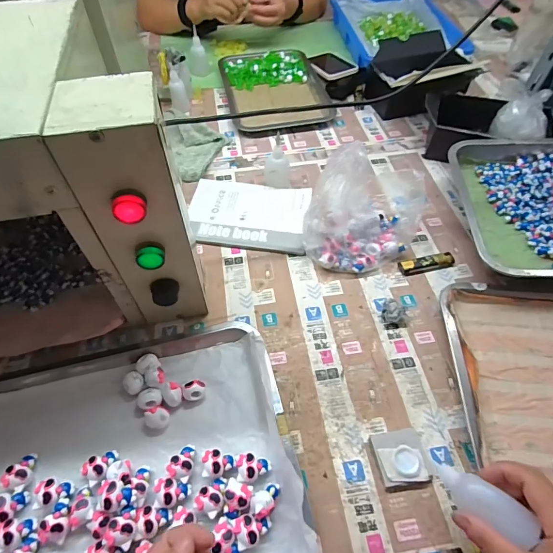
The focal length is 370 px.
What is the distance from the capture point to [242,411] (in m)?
0.41

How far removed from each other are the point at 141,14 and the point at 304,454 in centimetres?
110.3

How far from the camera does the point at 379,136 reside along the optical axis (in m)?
0.72

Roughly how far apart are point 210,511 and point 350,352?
0.23m

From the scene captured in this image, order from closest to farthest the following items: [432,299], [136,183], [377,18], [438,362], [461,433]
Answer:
[136,183], [461,433], [438,362], [432,299], [377,18]

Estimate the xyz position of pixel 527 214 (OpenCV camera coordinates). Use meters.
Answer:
(0.369, -0.091, 0.554)

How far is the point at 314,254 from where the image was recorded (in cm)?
53.9

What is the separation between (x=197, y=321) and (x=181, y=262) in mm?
111

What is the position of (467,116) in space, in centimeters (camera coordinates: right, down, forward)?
(33.6, -28.3, 65.9)

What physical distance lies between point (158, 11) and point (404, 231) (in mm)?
864

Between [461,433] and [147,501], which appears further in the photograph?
[461,433]

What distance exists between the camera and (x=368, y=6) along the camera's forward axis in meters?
0.96

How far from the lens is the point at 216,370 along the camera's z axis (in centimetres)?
43.5

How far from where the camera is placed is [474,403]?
0.41 m

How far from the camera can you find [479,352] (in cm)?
46.2

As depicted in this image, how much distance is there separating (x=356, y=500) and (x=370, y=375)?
13.2cm

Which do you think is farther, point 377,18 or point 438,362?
point 377,18

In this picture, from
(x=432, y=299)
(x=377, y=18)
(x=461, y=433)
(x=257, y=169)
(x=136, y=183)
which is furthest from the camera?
(x=377, y=18)

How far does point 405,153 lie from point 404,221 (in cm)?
21.1

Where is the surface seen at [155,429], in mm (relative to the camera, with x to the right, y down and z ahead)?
(-130, 164, 390)

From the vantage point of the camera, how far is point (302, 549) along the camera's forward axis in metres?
0.32

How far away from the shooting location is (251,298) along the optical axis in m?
0.50

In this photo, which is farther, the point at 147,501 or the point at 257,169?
the point at 257,169
